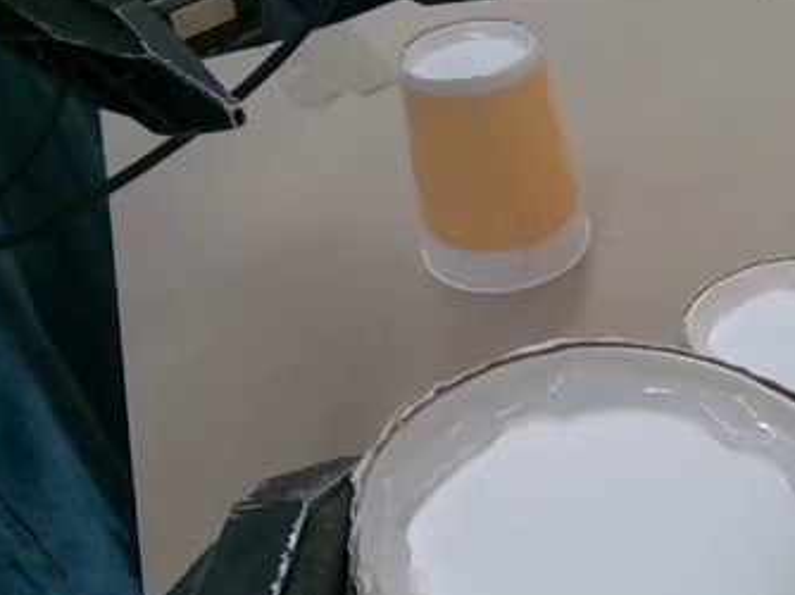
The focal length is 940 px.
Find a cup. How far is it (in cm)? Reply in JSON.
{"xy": [496, 184], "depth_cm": 34.7}
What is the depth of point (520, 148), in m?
0.342
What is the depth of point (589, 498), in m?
0.095
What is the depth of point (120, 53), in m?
0.171
